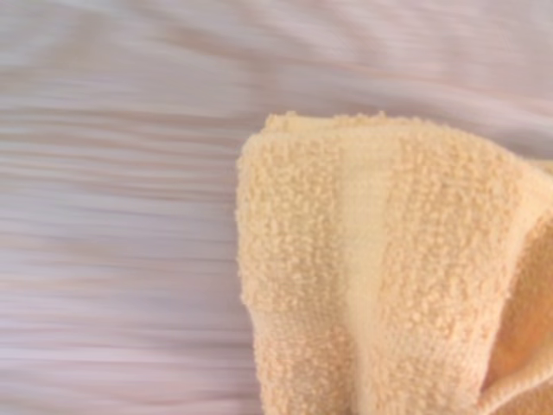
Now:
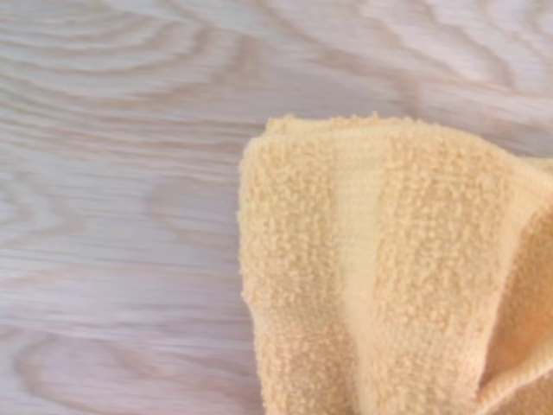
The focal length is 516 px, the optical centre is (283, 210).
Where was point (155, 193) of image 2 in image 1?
out of view
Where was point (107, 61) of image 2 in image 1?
out of view
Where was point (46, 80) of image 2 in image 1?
out of view
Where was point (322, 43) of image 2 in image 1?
[154, 15]
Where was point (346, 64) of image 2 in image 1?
[182, 39]
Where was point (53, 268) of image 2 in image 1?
out of view
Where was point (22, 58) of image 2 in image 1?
out of view
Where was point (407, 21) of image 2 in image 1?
out of view
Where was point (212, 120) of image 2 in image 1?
[26, 104]
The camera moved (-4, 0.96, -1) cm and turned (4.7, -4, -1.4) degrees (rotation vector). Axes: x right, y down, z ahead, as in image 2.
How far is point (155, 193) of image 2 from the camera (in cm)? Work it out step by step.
In image 1: out of view, so can't triangulate
Depth ≈ 16.4 cm
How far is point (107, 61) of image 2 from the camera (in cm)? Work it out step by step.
In image 1: out of view, so can't triangulate
Depth ≈ 16.9 cm
